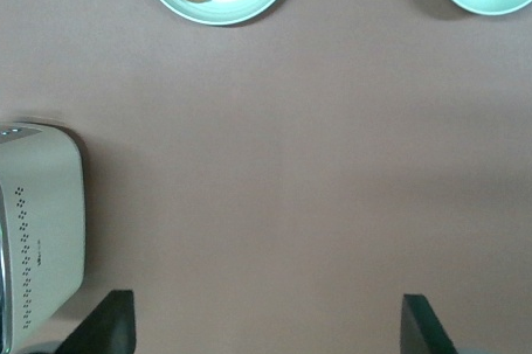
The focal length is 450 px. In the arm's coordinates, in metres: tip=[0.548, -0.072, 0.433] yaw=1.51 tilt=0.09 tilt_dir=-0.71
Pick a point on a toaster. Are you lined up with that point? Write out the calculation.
Toaster: pixel (1, 186)
Going straight down, the gripper lands at: (308, 140)
Error right in the picture ~ -0.302 m
Error up in the picture ~ -0.018 m
Picture right, in the arm's axes = (cos(yaw), sin(yaw)) = (cos(1.51), sin(1.51)) = (0.061, 0.998)
Picture up, in the arm's axes = (-sin(yaw), cos(yaw)) = (-0.998, 0.061)
Move = error right * picture right + error up * picture up = -0.302 * (0.061, 0.998) + (-0.018) * (-0.998, 0.061) = (0.000, -0.302) m
Goal = tip + move = (0.548, -0.072) + (0.000, -0.302) = (0.548, -0.374) m
Length of the move = sqrt(0.000**2 + (-0.302)**2) = 0.302 m
Lined up (within 0.02 m)? 0.302 >= 0.02, so no
